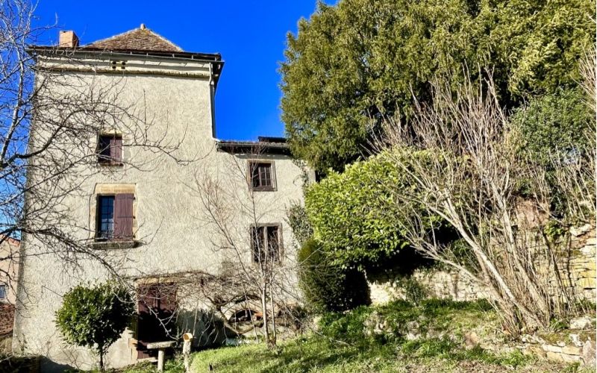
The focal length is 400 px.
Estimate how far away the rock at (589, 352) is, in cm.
534.0
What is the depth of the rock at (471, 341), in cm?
708.6
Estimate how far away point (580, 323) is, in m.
5.879
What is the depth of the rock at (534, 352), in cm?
591.0
